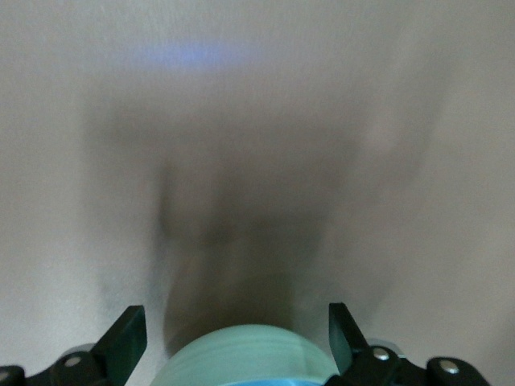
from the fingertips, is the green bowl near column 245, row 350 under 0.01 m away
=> No
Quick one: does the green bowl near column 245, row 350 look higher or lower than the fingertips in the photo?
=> Lower
